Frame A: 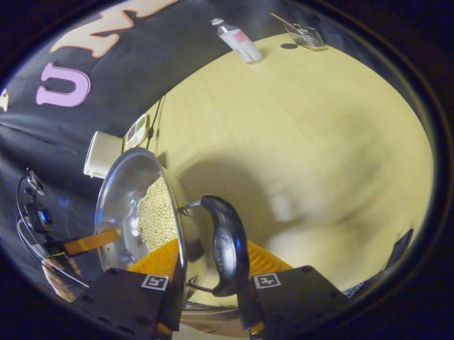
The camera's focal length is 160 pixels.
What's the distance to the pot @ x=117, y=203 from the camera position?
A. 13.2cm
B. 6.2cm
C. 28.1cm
C
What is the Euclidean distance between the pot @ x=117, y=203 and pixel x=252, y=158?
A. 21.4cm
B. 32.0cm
B
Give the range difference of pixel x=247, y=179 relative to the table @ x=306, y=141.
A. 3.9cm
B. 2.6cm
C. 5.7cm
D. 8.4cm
A
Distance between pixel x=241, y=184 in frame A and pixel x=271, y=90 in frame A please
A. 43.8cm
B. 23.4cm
B
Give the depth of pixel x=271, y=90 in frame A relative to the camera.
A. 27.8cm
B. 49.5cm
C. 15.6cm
A
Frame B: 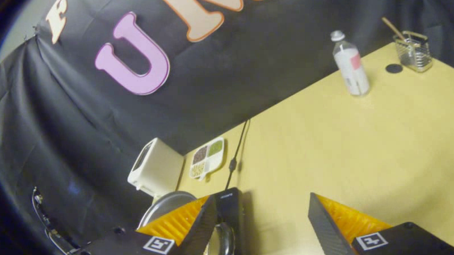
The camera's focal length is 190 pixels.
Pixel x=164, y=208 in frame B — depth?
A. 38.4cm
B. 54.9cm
A
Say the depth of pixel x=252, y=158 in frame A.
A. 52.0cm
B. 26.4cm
B
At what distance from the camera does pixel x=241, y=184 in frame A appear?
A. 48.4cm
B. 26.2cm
B
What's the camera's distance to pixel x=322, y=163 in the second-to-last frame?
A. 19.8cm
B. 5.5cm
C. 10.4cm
A
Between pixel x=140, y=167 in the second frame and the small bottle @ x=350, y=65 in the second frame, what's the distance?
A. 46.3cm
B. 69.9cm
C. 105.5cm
B
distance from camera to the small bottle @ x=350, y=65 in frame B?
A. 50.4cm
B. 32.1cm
B
